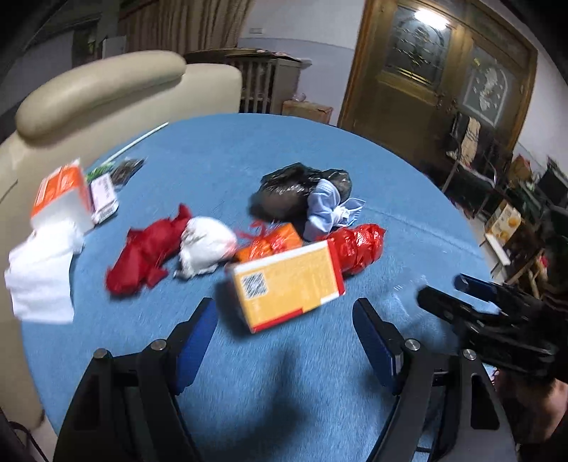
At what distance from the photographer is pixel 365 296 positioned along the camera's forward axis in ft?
0.677

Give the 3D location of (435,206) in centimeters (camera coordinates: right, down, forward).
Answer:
(31.6, -7.8, 36.8)

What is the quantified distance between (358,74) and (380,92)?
1.022ft

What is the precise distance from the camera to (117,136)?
38.1 cm

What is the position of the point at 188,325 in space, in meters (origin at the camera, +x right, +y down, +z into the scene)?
(-0.041, 0.035, 0.085)

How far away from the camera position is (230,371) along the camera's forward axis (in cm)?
14.4

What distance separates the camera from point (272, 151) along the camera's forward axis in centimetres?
40.8

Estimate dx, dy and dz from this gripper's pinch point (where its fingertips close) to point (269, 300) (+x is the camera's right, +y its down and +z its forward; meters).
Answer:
(-0.008, 0.003, 0.012)

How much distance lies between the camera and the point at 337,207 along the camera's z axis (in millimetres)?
246

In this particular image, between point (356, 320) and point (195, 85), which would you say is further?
point (195, 85)

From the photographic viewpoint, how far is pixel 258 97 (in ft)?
5.519

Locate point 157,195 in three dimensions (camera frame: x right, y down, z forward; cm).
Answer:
(-18.0, -6.9, 27.3)

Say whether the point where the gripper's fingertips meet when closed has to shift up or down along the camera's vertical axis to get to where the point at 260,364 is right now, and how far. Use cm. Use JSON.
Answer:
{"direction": "down", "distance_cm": 5.9}

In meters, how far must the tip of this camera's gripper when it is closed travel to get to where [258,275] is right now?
0.024

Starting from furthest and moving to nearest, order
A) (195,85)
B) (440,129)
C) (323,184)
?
(440,129)
(195,85)
(323,184)

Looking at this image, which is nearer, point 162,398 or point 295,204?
point 162,398

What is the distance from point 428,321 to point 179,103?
781 millimetres

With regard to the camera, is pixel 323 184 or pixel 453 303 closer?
pixel 453 303

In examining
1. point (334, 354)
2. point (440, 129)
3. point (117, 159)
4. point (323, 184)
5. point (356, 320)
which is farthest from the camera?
point (440, 129)

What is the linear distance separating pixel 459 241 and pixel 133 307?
1.597 ft

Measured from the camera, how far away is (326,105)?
6.818ft

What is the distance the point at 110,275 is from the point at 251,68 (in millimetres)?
2086

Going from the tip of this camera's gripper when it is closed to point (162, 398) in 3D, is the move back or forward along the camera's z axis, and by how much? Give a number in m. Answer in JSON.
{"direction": "back", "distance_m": 0.085}

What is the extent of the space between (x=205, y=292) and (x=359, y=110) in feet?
8.447

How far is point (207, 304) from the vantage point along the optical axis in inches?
4.07

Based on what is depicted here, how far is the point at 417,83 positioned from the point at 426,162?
0.968 m

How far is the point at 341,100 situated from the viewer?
1.980 metres
